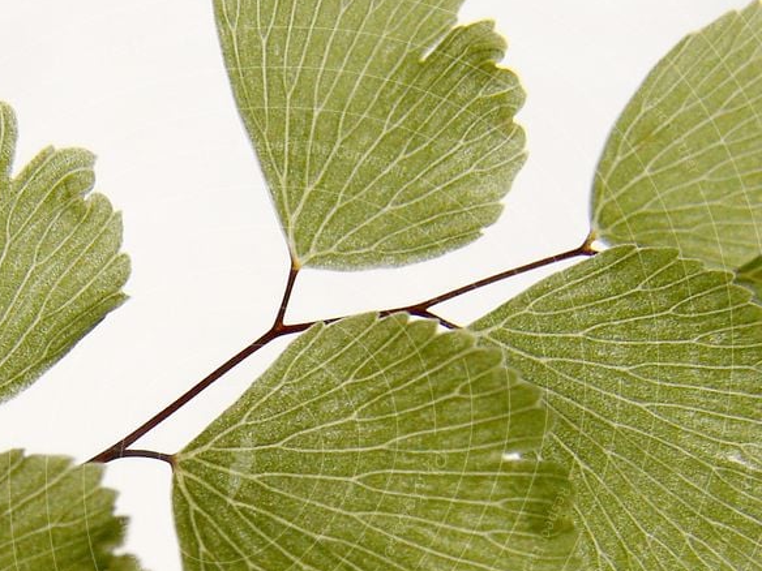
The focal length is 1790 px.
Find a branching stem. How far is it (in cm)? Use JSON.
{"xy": [304, 327], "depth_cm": 5.0}
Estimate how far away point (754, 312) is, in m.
0.050
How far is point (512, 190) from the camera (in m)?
0.049
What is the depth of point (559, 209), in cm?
5.0
